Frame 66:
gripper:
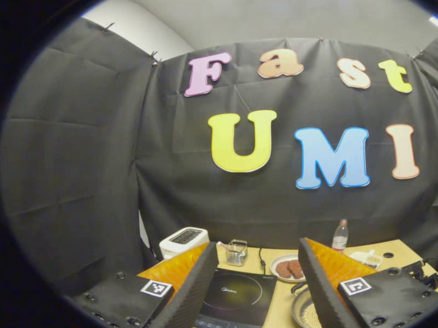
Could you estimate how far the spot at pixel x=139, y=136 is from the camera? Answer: around 1.135 m
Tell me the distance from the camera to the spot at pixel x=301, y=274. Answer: around 0.491 m
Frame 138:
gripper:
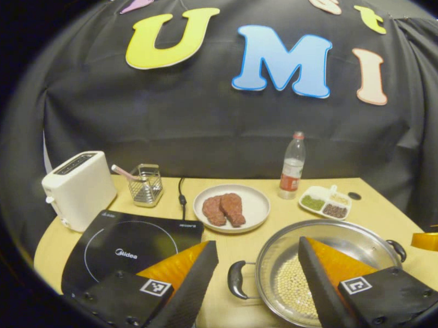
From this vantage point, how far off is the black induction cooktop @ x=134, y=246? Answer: around 0.289 m
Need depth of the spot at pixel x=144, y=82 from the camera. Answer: around 0.533 m
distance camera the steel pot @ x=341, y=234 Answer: around 0.277 m
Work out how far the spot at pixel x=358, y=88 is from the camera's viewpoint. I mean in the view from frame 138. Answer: around 0.477 m
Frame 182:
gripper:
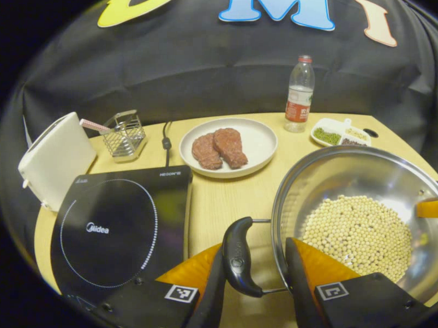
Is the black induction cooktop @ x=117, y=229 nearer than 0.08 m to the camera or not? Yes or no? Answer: no
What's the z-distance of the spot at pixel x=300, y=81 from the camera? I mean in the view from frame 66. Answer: around 0.765 m
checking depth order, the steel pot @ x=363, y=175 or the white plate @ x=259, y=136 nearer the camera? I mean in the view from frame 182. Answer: the steel pot
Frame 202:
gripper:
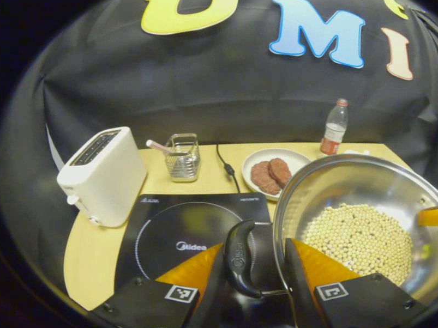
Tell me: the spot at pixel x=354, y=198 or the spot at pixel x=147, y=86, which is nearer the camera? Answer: the spot at pixel x=354, y=198
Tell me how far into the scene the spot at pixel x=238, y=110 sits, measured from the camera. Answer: around 0.561 m
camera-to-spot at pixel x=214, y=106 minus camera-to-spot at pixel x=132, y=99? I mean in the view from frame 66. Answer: around -0.157 m
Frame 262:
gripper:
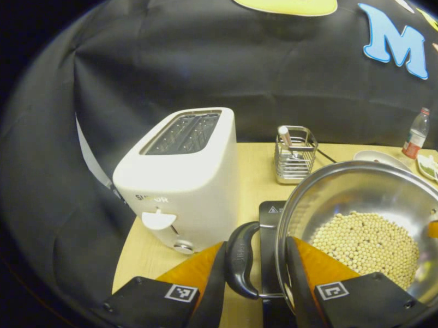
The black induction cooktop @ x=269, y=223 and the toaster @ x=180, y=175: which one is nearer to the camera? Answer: the toaster
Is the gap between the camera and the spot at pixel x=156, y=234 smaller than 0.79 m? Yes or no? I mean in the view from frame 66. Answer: no
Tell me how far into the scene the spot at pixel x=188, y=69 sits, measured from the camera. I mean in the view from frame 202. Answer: around 0.465 m
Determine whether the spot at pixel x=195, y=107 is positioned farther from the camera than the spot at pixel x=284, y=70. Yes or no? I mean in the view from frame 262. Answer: yes
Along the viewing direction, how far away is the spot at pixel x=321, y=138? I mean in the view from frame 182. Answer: around 0.372 m
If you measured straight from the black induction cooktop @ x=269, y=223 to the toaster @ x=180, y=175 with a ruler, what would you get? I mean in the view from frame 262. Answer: around 0.161 m
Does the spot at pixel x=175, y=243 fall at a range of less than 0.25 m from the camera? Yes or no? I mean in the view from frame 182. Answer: yes
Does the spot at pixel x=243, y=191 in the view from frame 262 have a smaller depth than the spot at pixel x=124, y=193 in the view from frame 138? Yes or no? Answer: yes
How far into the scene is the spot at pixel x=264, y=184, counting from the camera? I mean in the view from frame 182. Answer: around 0.304 m
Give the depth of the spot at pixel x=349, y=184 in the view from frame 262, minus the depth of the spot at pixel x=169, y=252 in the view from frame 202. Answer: -0.053 m
